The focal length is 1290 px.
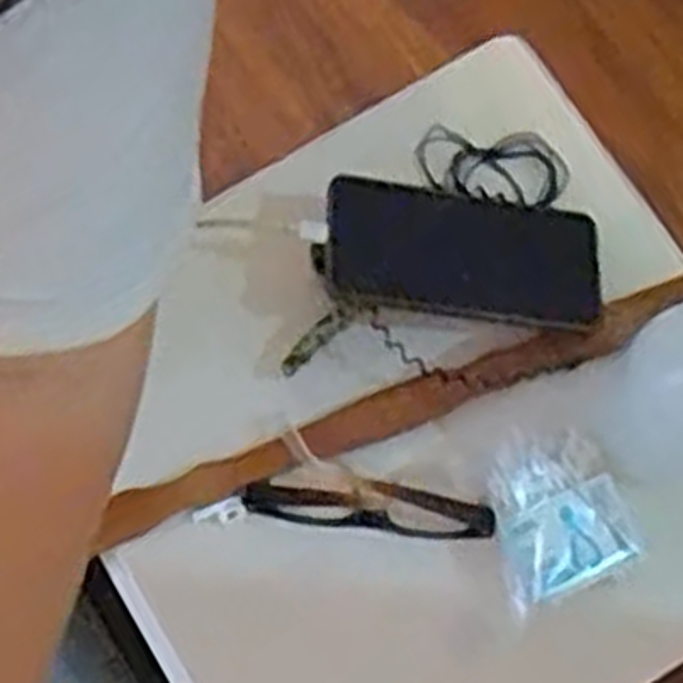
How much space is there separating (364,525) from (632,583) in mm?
156

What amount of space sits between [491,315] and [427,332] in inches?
1.58

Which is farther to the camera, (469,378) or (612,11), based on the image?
(612,11)

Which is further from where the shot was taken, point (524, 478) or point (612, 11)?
point (612, 11)

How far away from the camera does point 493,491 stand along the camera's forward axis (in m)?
0.709

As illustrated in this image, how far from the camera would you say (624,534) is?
2.323 feet

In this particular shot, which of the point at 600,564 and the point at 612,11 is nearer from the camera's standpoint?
the point at 600,564

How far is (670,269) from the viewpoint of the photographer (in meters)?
0.751

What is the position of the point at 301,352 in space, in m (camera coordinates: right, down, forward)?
(-0.023, 0.006, 0.739)

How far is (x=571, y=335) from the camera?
2.428 ft

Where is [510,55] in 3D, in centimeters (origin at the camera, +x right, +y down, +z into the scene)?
(10.7, -18.1, 81.4)

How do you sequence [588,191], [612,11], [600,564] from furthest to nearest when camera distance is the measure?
1. [612,11]
2. [588,191]
3. [600,564]

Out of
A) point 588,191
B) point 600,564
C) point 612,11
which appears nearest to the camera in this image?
point 600,564

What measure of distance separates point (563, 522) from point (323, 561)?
14.0 centimetres

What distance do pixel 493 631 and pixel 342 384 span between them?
166 mm

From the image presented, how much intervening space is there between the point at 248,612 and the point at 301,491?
0.247 feet

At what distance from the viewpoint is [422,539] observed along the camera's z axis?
746mm

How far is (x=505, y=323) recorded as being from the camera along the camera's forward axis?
735 mm

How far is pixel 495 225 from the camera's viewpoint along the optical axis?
30.21 inches

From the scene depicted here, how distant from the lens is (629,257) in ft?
2.478

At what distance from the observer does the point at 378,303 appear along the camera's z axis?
0.727 m

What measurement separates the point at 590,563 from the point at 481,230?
0.203m

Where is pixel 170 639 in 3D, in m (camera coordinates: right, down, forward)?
(-0.095, 0.166, 0.720)
